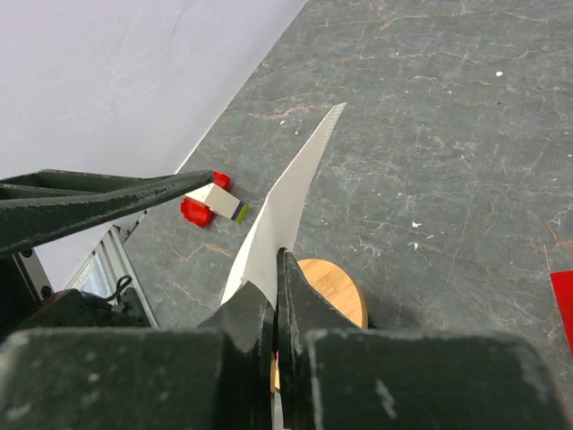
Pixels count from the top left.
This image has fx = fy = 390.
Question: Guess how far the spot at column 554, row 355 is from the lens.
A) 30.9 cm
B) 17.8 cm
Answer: A

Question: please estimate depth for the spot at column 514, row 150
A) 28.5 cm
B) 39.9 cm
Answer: B

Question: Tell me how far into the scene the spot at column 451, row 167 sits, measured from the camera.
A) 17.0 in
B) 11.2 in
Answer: A

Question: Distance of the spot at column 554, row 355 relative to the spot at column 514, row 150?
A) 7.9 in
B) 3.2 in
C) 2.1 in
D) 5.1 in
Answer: A

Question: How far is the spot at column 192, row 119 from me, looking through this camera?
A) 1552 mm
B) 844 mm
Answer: B

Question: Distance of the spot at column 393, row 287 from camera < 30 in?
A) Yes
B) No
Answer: A

